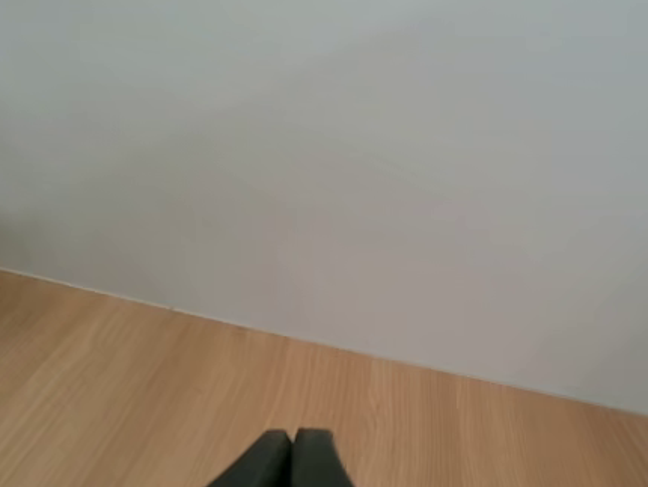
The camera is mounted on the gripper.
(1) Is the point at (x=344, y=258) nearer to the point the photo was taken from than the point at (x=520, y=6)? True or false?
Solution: false
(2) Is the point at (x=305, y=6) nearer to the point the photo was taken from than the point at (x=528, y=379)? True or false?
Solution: true
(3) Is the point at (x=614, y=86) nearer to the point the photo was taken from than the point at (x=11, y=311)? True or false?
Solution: true
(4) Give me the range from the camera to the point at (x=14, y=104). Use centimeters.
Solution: 51.0 centimeters, roughly.
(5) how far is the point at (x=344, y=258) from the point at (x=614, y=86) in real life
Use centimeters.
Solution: Estimated: 25.5 centimeters.
